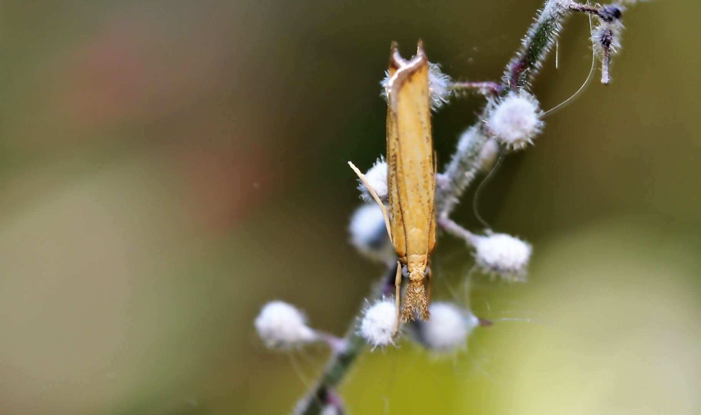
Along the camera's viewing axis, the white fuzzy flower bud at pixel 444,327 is three centimetres out.
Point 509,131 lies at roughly two centimetres from the camera.
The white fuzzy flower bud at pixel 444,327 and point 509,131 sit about one centimetre from each other.
